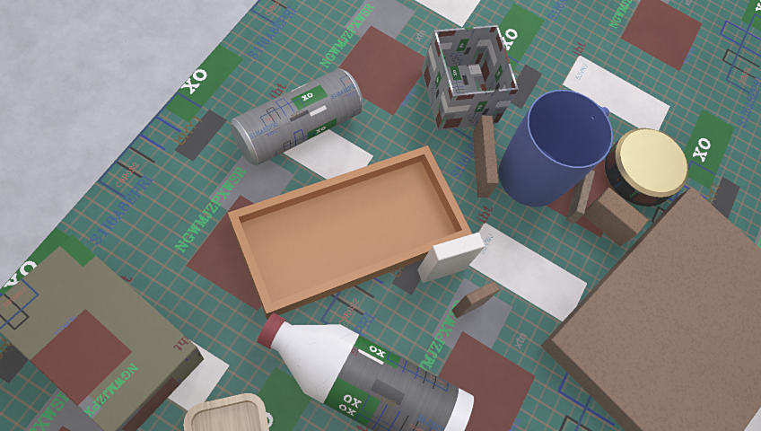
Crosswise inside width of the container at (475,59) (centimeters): 6.8 cm
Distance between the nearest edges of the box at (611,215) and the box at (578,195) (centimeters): 0.7 cm
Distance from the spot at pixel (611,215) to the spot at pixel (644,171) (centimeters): 7.2 cm
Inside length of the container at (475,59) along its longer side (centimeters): 7.8 cm
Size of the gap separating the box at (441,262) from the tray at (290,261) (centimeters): 0.8 cm
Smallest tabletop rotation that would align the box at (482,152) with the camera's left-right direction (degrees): 89°
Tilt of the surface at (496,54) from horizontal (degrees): 90°
